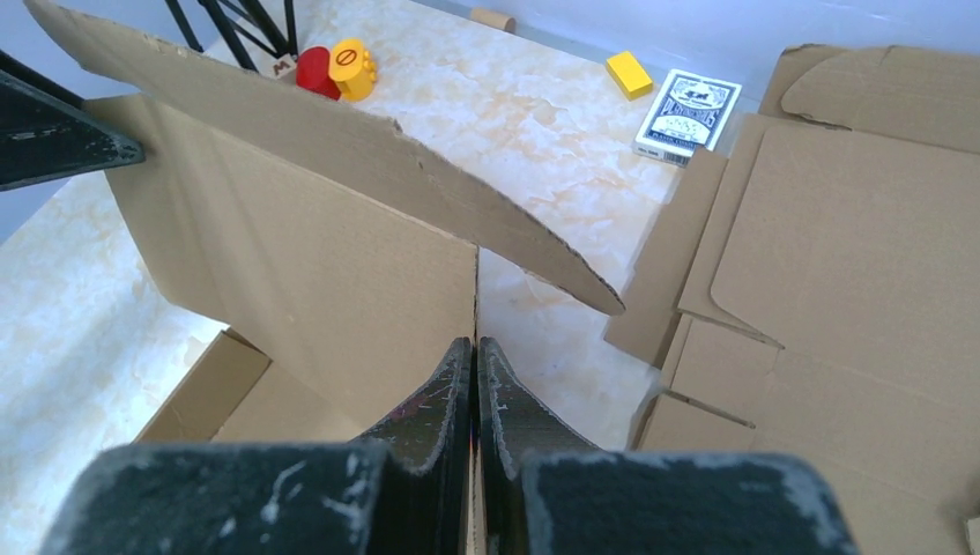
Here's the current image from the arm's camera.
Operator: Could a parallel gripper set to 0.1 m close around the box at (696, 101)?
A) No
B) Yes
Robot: B
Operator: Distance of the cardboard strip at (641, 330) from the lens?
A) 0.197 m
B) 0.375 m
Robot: B
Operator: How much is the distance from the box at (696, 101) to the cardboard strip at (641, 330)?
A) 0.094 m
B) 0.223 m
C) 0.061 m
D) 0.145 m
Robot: B
